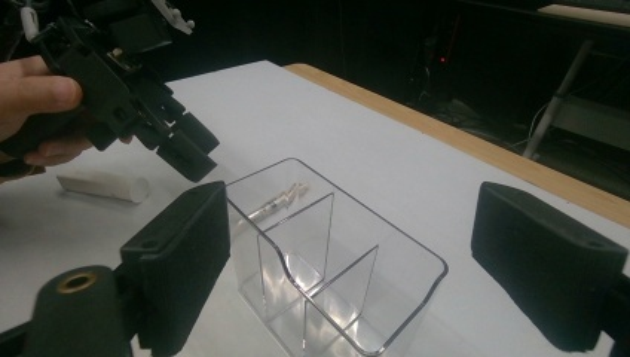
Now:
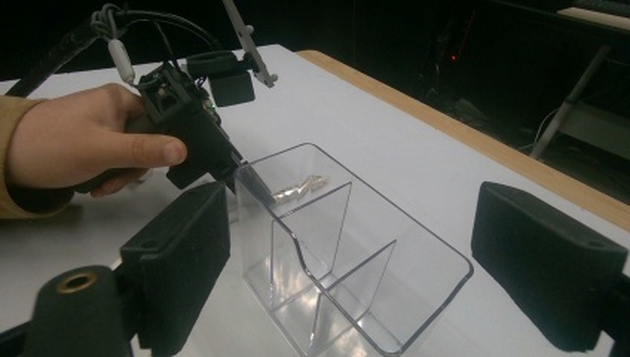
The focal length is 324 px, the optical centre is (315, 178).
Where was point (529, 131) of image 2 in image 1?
[523, 127]
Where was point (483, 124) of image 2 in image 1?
[477, 123]
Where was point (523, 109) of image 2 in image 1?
[515, 105]
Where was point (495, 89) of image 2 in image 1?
[486, 88]
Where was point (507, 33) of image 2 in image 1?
[493, 33]
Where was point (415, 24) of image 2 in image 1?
[401, 30]
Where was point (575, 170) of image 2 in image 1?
[572, 162]
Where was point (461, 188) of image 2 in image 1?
[449, 189]
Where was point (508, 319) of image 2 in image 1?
[499, 314]
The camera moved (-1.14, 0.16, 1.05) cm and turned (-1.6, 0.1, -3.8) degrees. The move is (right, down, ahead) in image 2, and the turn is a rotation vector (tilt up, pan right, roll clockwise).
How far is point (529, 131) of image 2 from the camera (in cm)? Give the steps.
Same point in image 1: (523, 127)
Lens distortion: small
Corrected for the turn = (523, 127) rotated by (1.6, -0.1, 3.8) degrees = (526, 132)
Disparity in x = 526 − 529 = -3 px, too small to triangulate
Estimated depth ≈ 172.1 cm
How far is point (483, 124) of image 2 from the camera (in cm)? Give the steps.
Same point in image 1: (477, 123)
Lens distortion: small
Corrected for the turn = (477, 123) rotated by (1.6, -0.1, 3.8) degrees = (481, 125)
Disparity in x = 481 − 483 = -2 px, too small to triangulate
Estimated depth ≈ 194.2 cm
